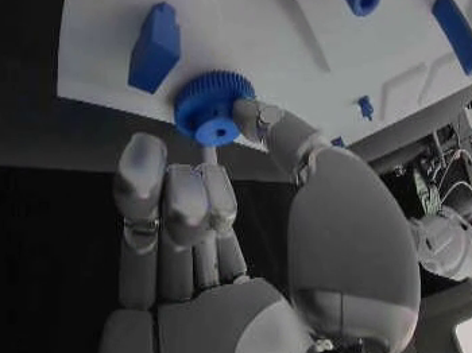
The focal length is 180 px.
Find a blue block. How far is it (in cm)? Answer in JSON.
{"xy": [157, 51], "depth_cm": 5.3}
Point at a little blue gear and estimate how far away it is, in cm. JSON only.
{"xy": [204, 108], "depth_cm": 11.4}
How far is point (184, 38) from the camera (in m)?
0.080
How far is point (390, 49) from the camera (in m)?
0.101
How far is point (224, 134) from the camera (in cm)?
13.1
